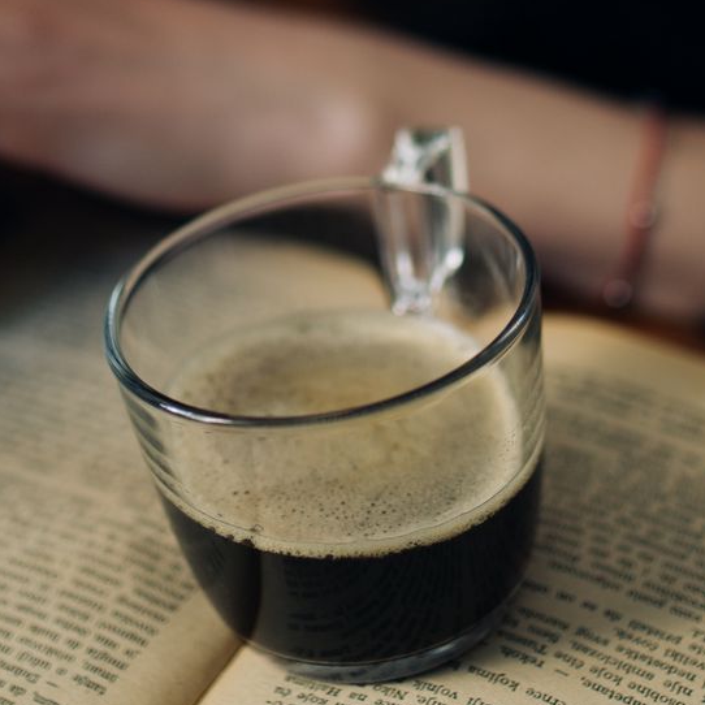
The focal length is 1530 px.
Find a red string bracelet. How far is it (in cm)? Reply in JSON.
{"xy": [639, 213], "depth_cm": 39.5}
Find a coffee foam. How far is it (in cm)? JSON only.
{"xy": [349, 455], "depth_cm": 25.7}
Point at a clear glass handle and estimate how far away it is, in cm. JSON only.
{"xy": [422, 226], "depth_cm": 30.7}
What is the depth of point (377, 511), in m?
0.263
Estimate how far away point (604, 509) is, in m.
0.318
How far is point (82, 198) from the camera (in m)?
0.422
